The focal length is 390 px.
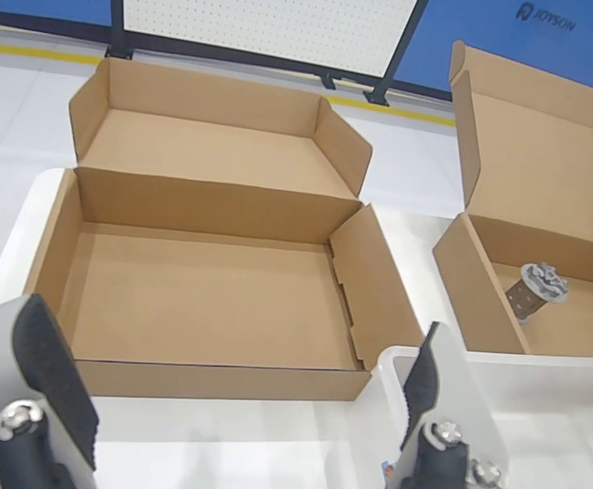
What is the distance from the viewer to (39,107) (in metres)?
1.51

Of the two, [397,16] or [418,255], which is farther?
[397,16]

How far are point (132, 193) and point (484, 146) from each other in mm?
452

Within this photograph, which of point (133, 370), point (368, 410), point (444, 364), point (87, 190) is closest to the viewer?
point (444, 364)

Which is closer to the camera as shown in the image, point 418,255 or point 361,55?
point 418,255

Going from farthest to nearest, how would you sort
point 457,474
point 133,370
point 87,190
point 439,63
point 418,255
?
point 439,63 → point 418,255 → point 87,190 → point 133,370 → point 457,474

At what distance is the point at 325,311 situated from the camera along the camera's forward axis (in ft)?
1.40

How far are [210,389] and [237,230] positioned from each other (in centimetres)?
21.1

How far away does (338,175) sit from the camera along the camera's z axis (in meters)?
0.53

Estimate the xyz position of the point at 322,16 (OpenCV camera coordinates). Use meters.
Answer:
(0.106, -1.028, 1.938)

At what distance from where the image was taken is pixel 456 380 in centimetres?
9.9

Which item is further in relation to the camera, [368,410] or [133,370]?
[368,410]

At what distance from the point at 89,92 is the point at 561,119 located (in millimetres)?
652

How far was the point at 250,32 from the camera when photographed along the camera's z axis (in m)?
1.91

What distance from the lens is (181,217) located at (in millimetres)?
423

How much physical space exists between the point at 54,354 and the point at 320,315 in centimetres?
34.8

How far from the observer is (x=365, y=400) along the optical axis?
0.31m

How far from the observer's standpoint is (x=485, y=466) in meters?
0.08

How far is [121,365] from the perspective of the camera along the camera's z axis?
24.5 centimetres

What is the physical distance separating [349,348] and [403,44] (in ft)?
6.87

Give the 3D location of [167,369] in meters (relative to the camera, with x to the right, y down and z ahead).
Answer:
(-0.091, 0.089, 0.258)

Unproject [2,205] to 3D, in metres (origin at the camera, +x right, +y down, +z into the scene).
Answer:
(-0.945, -0.142, 1.115)

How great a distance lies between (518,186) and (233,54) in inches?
68.04
